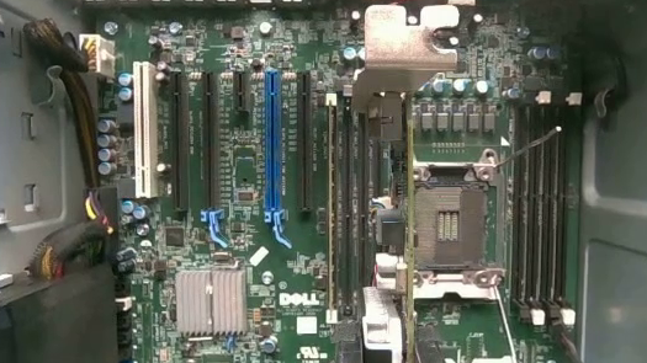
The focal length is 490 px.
Query: If I flick the CPU socket sideways toward whichever left-or-right border of the image is farthest, does it go left or right?
Result: left
Query: To approach the CPU socket, should a gripper at the image's centre head left or right in the picture?
Result: right
